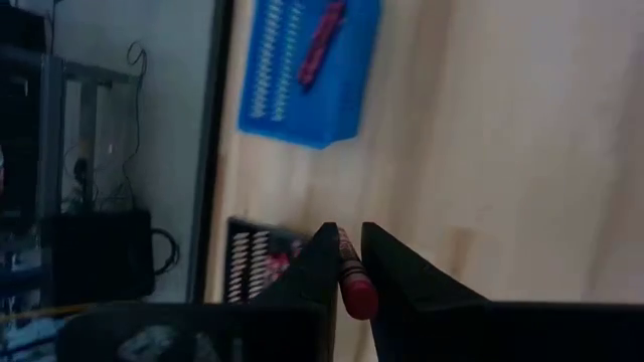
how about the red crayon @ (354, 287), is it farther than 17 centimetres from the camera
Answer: no
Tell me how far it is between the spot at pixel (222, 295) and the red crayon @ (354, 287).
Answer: approx. 29.2 centimetres
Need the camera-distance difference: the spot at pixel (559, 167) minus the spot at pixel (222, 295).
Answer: approx. -12.6 centimetres
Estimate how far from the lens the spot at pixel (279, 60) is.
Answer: approx. 32.3 centimetres
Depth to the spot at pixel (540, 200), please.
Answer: approx. 21.1 centimetres
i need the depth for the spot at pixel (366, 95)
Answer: approx. 29.1 centimetres
